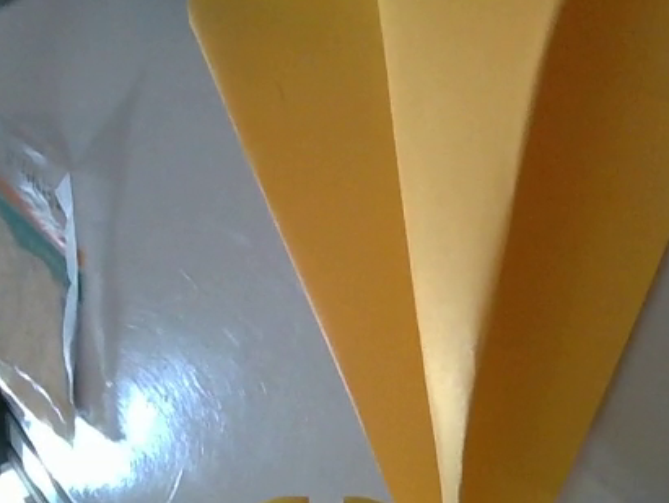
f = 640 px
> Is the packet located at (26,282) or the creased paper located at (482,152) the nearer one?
the creased paper
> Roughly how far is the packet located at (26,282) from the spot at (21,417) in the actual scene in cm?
10.8 cm
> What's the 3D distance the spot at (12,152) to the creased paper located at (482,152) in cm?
19.1 cm
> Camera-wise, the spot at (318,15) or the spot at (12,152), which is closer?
the spot at (318,15)
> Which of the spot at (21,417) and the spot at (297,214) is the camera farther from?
the spot at (21,417)
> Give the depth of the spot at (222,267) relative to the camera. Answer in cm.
15.5 cm
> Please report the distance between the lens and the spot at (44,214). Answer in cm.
21.9 cm
